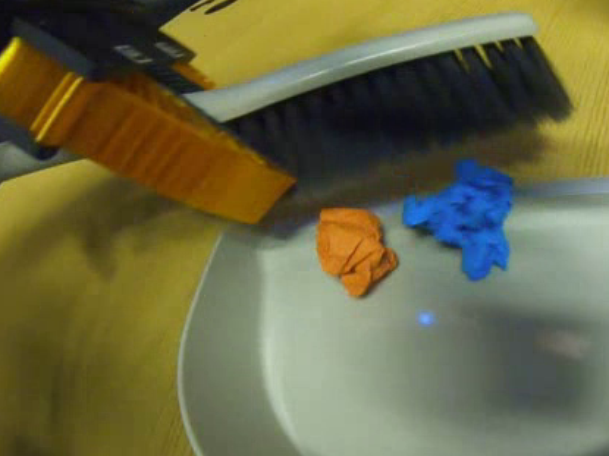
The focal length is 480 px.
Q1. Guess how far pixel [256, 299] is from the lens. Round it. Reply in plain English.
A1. The z-distance from the camera to pixel [256, 299] is 20 cm.

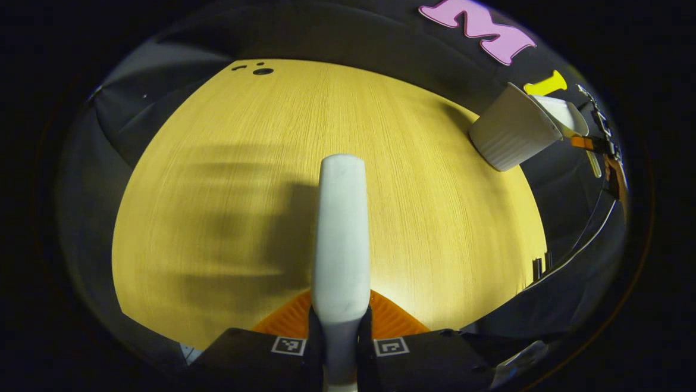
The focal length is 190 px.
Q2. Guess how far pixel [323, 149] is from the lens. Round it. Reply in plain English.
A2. The z-distance from the camera to pixel [323, 149] is 28 cm.

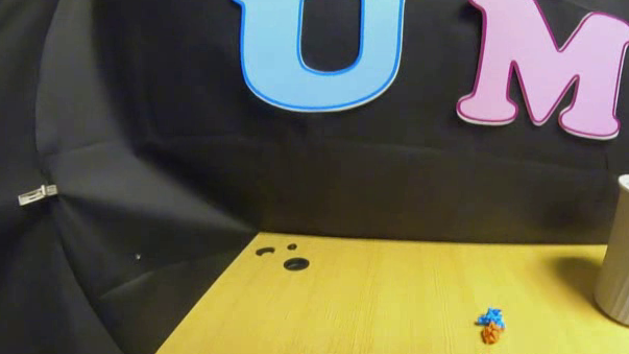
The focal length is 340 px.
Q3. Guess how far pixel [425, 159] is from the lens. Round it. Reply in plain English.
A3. The z-distance from the camera to pixel [425, 159] is 60 cm.

